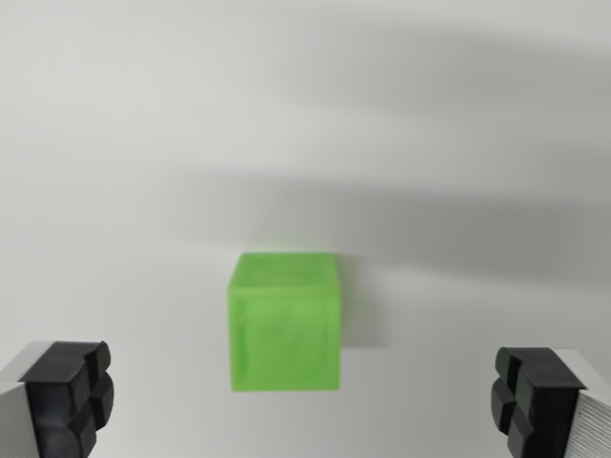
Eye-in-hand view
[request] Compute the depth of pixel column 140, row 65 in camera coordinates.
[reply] 9.6 inches
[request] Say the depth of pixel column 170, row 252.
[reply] 10.6 inches
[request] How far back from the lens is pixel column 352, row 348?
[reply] 11.1 inches
